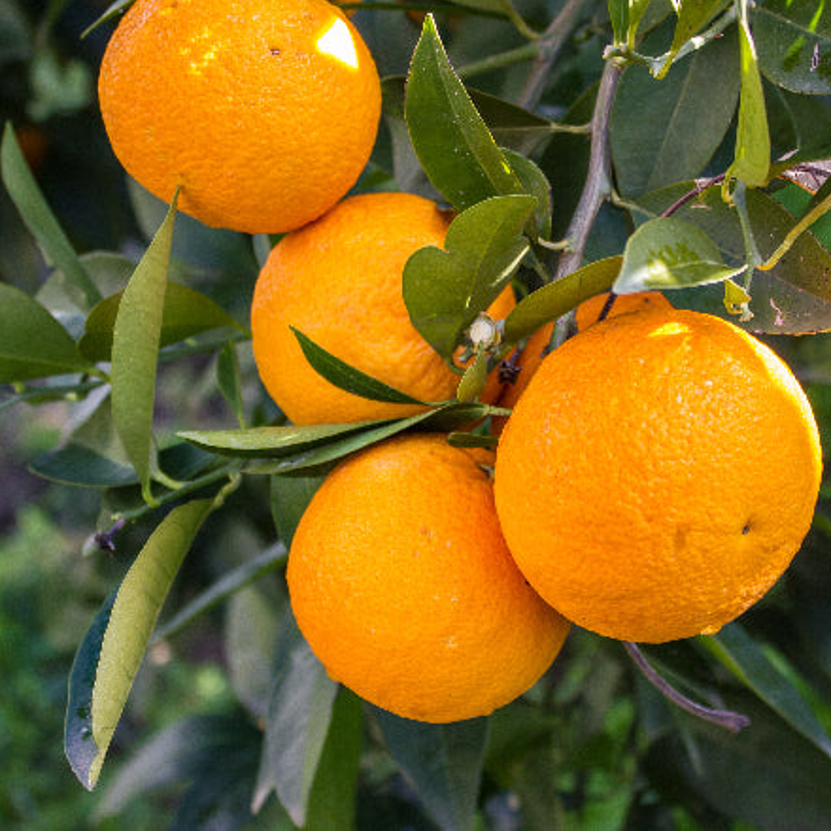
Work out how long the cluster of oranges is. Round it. 21 cm
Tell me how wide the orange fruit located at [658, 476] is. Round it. 8 cm
